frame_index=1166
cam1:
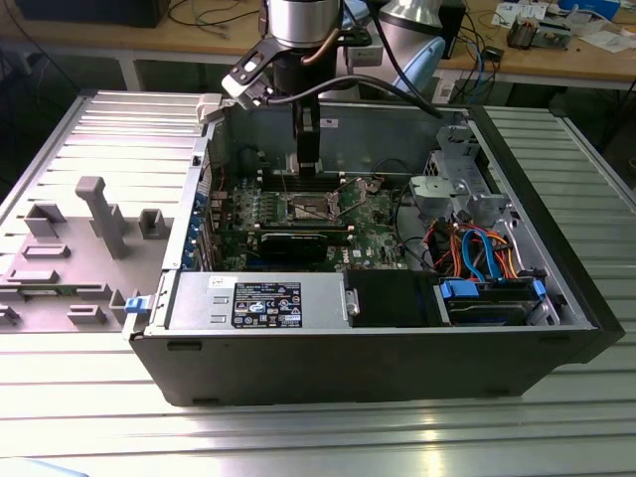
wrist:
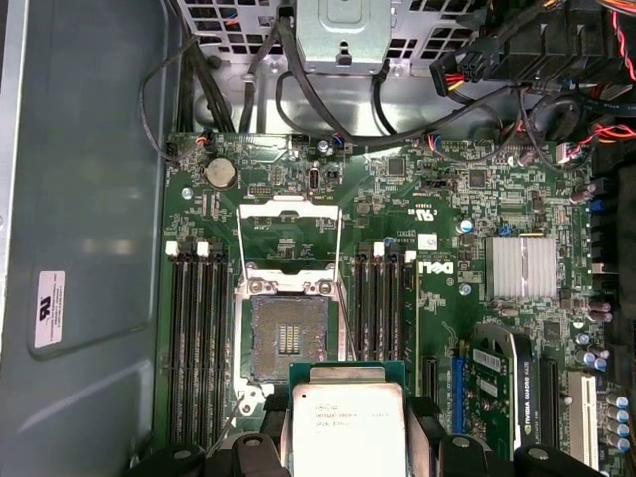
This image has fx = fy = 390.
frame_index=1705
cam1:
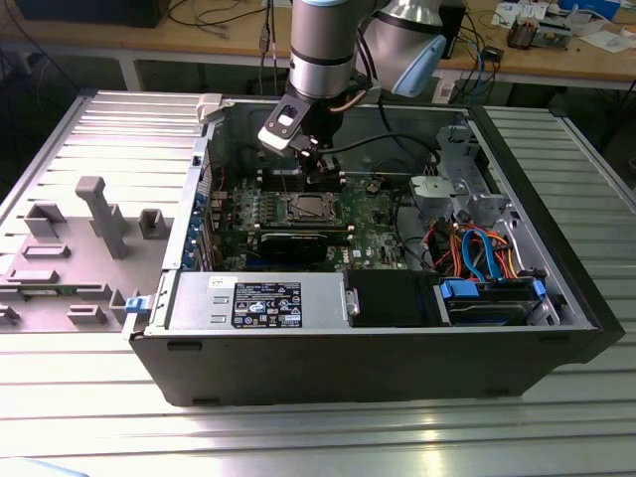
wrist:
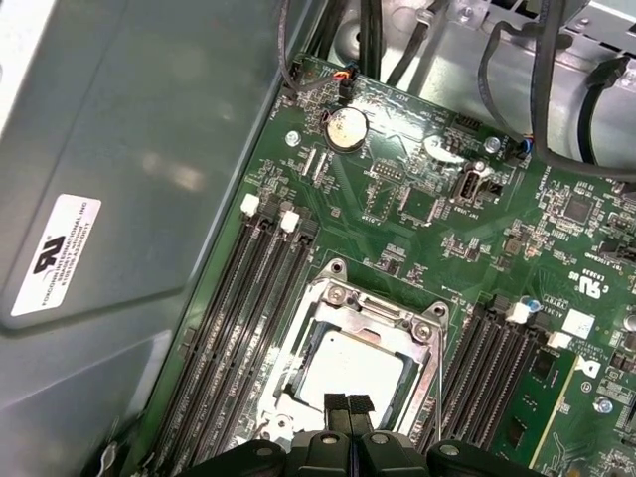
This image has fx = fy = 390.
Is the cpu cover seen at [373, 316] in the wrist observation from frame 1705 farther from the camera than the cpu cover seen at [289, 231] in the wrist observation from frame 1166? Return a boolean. false
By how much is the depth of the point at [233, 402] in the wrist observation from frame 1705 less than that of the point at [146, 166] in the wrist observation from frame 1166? 5.1 centimetres
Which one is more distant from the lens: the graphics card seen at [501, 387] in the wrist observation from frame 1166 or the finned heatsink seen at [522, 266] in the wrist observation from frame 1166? the finned heatsink
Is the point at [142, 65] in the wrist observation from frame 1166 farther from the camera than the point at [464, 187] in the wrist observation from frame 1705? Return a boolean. true
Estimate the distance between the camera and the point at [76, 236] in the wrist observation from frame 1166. 17.6 centimetres
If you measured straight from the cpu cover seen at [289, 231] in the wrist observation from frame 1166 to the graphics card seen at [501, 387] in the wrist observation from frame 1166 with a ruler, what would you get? 16.0 centimetres
